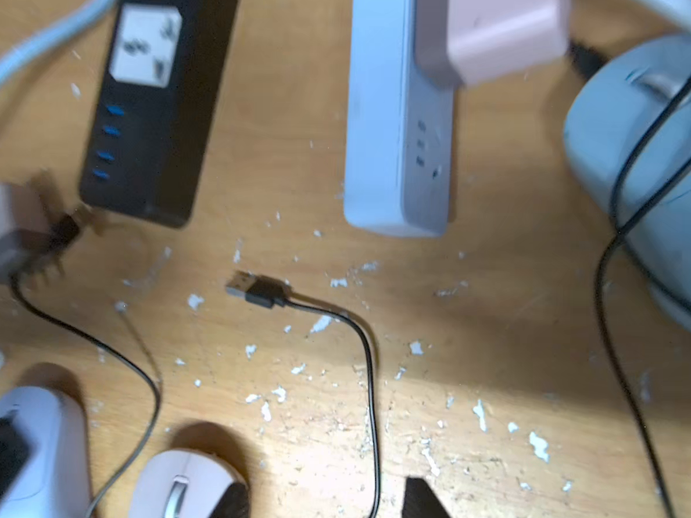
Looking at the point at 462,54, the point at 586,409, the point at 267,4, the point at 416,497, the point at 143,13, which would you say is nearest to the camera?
the point at 416,497

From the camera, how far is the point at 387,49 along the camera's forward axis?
0.15 metres

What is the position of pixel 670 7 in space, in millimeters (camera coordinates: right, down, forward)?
(104, -75, 138)

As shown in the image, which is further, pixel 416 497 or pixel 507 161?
pixel 507 161

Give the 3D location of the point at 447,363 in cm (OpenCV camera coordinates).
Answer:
(4.5, 4.4, 17.6)

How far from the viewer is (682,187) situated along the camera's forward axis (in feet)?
0.45

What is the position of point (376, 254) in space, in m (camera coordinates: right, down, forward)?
(0.014, -0.002, 0.187)

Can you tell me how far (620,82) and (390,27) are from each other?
86 mm

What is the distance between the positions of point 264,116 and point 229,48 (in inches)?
1.70

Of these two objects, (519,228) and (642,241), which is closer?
(642,241)

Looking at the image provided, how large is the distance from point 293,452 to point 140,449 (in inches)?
3.58

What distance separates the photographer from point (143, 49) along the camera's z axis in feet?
0.62

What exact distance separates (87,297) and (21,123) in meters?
0.12

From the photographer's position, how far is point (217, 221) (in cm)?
20.6

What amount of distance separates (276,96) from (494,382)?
0.548 feet

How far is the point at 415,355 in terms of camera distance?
0.18 meters

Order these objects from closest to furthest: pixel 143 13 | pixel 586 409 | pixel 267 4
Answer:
pixel 586 409, pixel 143 13, pixel 267 4

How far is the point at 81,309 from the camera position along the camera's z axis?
221 mm

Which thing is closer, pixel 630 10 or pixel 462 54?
pixel 462 54

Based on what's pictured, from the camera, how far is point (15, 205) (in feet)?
0.69

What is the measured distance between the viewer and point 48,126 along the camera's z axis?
0.24 metres

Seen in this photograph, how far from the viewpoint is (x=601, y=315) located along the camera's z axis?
6.49 inches

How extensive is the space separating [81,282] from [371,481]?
195 millimetres
